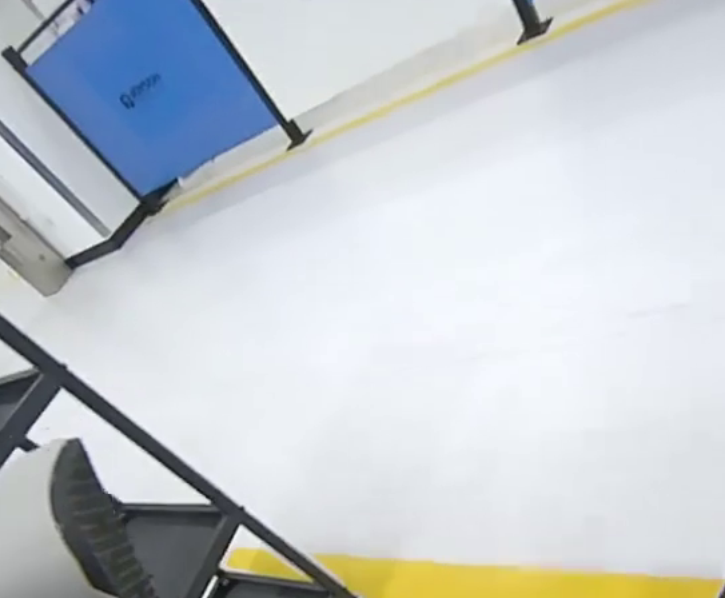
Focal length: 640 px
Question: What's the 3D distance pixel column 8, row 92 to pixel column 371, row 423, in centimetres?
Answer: 370.1 centimetres

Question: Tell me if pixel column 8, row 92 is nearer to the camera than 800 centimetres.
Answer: yep

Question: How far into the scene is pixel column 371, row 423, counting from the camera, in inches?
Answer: 59.5 inches

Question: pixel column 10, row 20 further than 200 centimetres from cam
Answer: yep

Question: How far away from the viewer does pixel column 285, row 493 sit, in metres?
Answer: 1.499 metres

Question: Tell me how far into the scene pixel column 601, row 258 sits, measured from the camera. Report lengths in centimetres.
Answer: 149.7 centimetres

